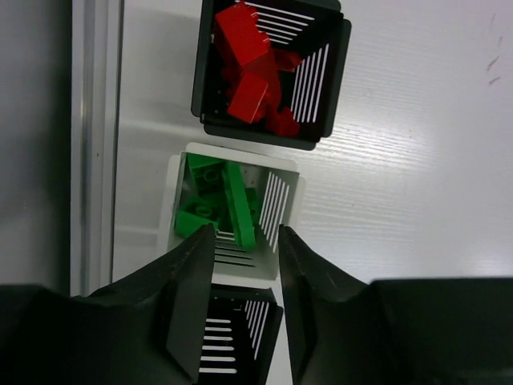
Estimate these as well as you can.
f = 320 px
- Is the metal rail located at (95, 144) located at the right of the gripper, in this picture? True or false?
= false
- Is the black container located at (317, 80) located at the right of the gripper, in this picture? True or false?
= true
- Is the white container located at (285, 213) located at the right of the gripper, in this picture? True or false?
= true
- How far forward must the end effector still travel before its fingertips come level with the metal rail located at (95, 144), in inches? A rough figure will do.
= 6
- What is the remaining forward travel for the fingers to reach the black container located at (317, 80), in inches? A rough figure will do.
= 4
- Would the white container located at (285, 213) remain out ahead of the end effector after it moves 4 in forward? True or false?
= false
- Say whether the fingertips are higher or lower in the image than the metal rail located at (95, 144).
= lower
